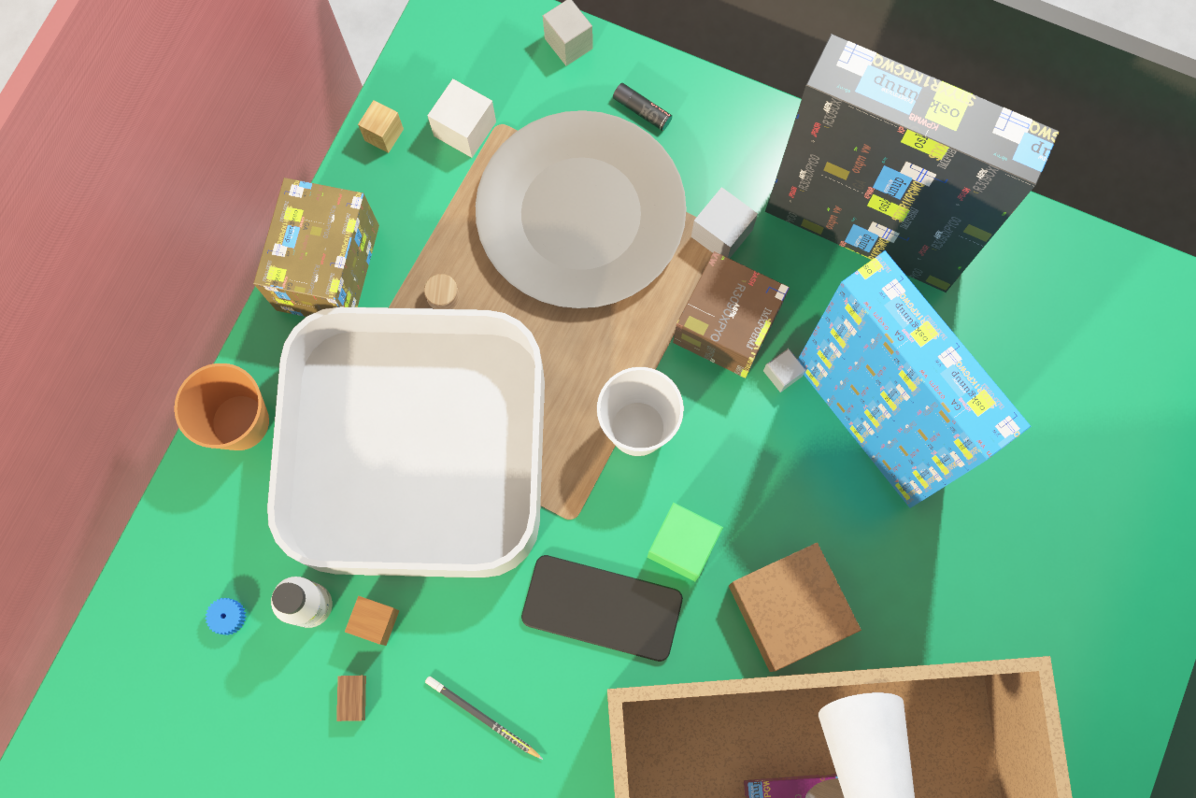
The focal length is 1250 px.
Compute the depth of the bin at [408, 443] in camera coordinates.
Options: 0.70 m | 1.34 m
1.34 m
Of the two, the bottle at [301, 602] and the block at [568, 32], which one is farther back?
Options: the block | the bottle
the block
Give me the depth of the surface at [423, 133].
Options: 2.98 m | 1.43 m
1.43 m
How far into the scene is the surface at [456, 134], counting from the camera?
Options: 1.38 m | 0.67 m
1.38 m
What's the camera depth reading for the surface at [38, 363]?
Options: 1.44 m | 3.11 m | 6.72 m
1.44 m
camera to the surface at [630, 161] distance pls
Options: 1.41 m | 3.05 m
1.41 m
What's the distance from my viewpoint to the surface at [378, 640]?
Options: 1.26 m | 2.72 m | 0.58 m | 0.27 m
1.26 m
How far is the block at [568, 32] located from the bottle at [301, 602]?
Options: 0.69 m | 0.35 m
0.69 m
